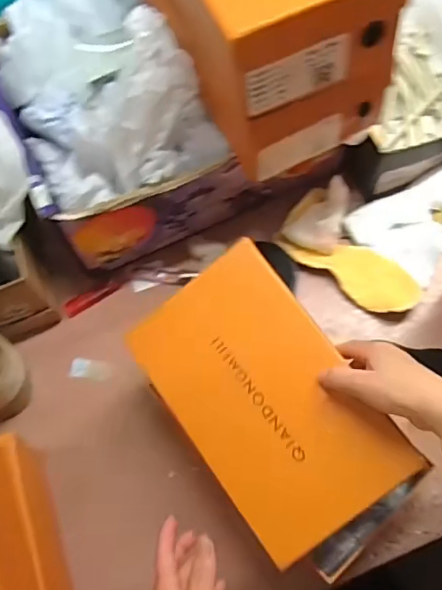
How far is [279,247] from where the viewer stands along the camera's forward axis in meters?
0.73

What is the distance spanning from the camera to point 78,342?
722 mm

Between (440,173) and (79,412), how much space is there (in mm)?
571

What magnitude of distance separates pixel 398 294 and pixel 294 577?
0.38m

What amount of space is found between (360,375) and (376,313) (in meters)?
0.26

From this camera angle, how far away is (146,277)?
0.75 metres

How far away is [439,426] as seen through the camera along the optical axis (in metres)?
0.40

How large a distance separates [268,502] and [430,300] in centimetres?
37.6

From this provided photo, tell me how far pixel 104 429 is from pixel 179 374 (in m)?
0.16

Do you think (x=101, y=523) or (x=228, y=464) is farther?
(x=101, y=523)

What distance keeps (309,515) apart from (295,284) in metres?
0.33

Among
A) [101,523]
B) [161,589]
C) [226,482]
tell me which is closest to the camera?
[161,589]

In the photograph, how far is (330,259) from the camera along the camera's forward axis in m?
0.73

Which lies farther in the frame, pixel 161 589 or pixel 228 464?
pixel 228 464

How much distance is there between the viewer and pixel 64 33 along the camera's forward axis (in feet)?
2.41

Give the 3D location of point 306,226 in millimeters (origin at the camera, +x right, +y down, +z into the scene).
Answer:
(120, -83, 737)

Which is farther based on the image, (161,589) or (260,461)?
(260,461)

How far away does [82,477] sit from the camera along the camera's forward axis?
2.031 feet

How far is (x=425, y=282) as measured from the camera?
70.6 cm

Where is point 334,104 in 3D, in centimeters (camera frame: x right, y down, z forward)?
(12.1, -18.8, 58.0)

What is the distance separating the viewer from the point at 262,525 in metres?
0.48

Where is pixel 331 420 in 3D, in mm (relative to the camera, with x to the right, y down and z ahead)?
(108, 126, 498)

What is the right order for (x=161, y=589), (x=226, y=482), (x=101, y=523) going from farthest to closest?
1. (x=101, y=523)
2. (x=226, y=482)
3. (x=161, y=589)
